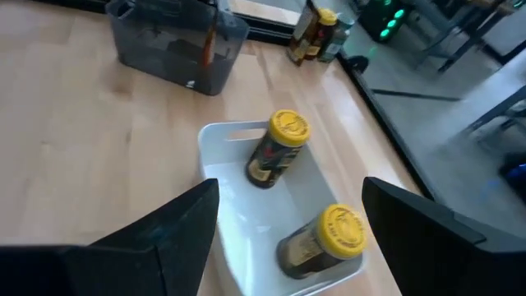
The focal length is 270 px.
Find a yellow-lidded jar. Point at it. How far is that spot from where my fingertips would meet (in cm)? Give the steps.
Where the fingertips would meet: at (287, 191), depth ~ 10.9 cm
Yellow-lidded jar: at (327, 242), depth ~ 23.6 cm
Forward = object depth - fingertip depth = 23.6 - 10.9 = 12.7 cm
Right of the fingertips ~ 4.8 cm
Down from the fingertips ~ 6.7 cm
Distance = sqrt(forward**2 + right**2 + down**2) = sqrt(12.7**2 + 4.8**2 + 6.7**2) = 15.1 cm
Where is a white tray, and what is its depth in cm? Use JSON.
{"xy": [261, 214], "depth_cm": 34.8}
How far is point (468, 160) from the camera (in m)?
2.286
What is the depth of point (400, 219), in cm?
8.1
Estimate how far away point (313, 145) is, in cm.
46.6
